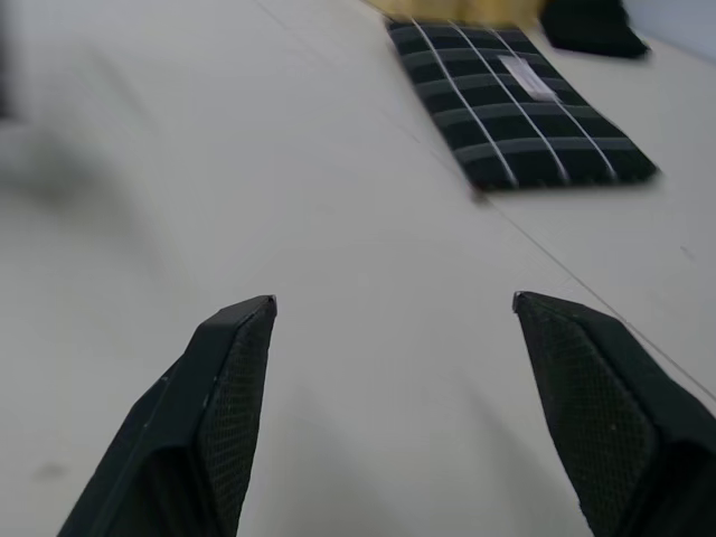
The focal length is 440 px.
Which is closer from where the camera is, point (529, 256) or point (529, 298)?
point (529, 298)

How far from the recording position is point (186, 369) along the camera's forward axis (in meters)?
0.067

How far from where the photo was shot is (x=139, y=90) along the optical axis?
0.944 ft

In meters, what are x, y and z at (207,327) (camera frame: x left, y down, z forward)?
(0.025, 0.010, 0.077)

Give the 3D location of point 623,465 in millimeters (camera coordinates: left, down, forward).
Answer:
(-39, 28, 63)

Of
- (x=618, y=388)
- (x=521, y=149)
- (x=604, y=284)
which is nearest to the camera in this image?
(x=618, y=388)

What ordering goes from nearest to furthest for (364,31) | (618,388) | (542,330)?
(618,388), (542,330), (364,31)

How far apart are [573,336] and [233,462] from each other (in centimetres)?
6.0

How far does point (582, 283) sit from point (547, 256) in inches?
0.86

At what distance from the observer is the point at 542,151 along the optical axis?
28.3cm

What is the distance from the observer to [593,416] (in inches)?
2.74

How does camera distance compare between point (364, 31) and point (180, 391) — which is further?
point (364, 31)

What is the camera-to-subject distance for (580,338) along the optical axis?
74 millimetres

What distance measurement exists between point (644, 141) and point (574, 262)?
16.5cm

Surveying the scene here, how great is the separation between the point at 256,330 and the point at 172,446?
0.031 metres

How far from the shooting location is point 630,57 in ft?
1.554

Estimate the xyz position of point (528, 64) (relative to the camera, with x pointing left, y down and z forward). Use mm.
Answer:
(-154, -178, 383)

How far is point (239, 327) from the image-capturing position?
0.077 meters

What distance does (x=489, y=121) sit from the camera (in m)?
0.300

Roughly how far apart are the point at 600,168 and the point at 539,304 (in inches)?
9.36

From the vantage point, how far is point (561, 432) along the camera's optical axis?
0.263 feet

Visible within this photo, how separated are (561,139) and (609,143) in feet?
0.132
